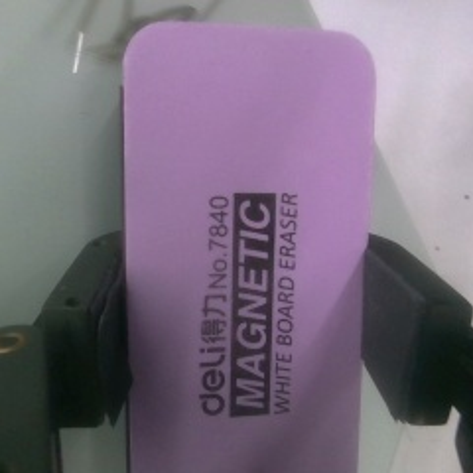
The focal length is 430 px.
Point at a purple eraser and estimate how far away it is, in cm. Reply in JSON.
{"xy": [251, 97], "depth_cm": 8.0}
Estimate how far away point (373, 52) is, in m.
0.399
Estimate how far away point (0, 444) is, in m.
0.047
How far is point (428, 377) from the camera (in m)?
0.071
